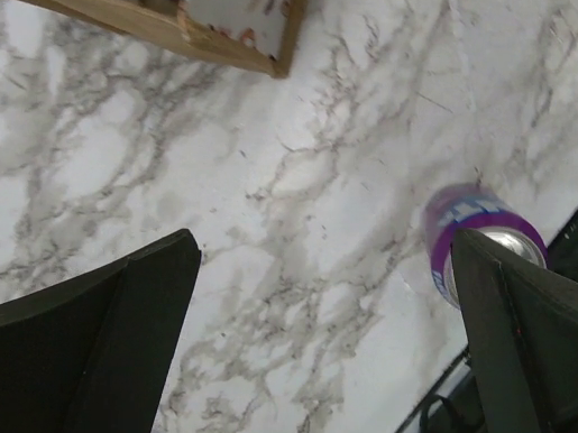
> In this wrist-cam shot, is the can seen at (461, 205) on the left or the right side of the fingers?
right
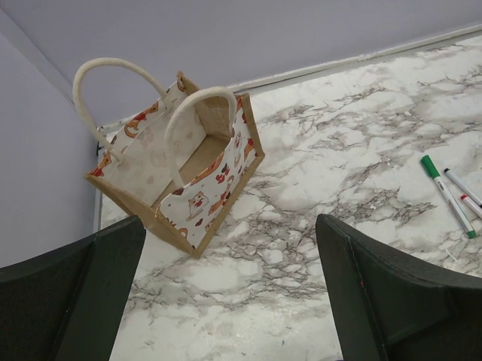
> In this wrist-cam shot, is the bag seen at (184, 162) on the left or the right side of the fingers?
left
